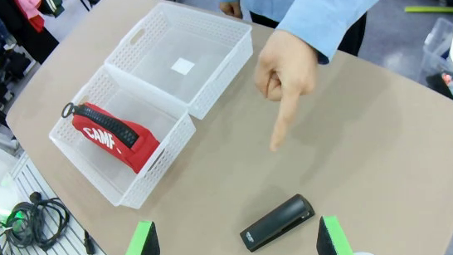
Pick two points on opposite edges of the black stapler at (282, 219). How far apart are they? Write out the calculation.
Actual span ≈ 11.6 cm
Opposite edges: (244, 244), (309, 202)
Span in pixels = √((309 − 244)² + (244 − 202)²) = 77 px
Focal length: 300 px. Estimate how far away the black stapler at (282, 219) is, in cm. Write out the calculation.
Depth = focal length × actual span ÷ span in pixels = 300 × 11.6 ÷ 77 = 45.2 cm
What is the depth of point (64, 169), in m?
0.643
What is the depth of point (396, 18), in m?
1.717
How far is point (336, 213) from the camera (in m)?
0.456
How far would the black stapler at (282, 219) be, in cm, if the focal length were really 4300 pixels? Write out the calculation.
Depth = focal length × actual span ÷ span in pixels = 4300 × 11.6 ÷ 77 = 647.8 cm
